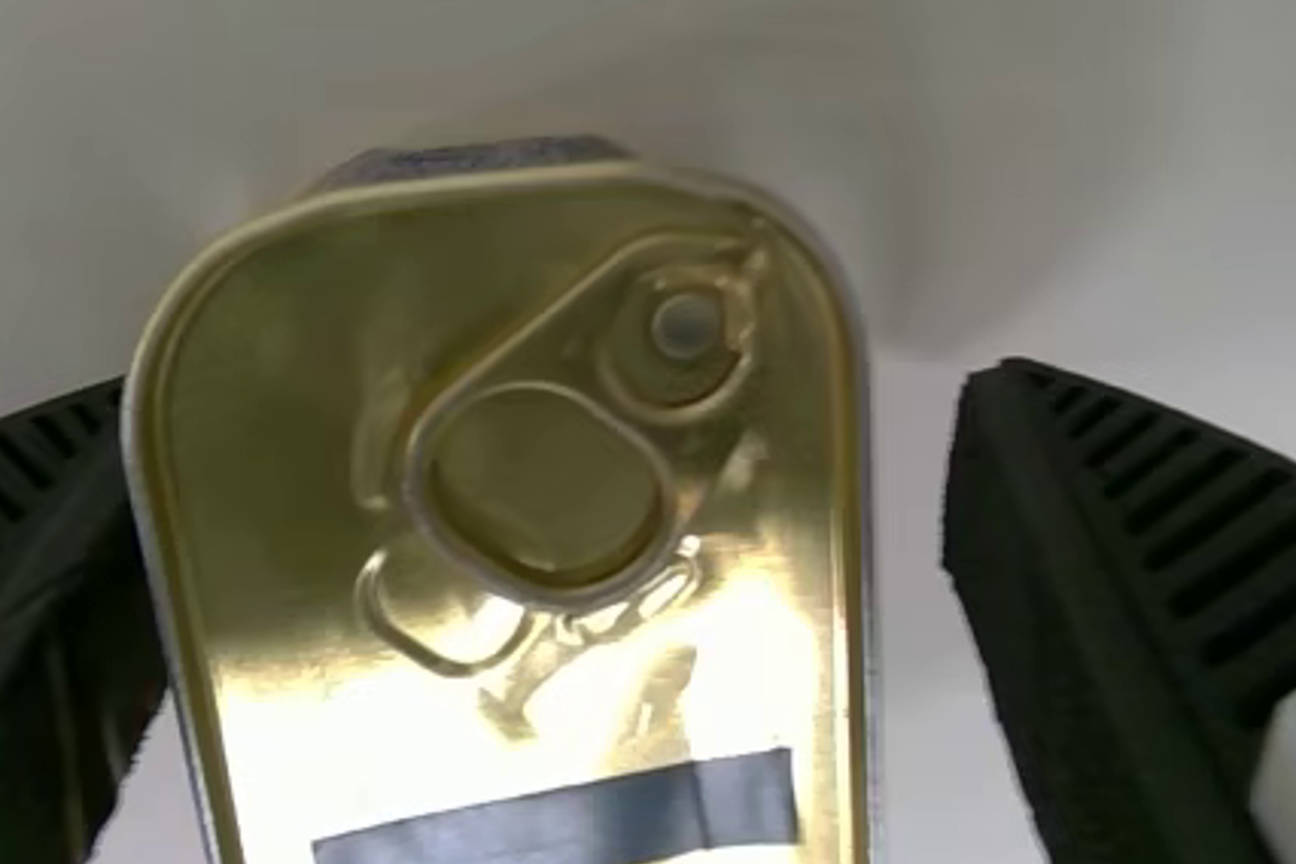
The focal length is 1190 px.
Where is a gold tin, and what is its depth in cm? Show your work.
Location: (494, 427)
Opposite edges: (162, 600), (861, 588)
Span in the image = sqrt((861 - 162)^2 + (600 - 588)^2) = 699 px
Actual span ≈ 5.6 cm
Depth = focal length * actual span / span in the image = 1190 * 5.6 / 699 = 9.5 cm
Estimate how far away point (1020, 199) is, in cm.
14.2
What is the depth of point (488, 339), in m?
0.093
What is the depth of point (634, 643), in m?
0.097
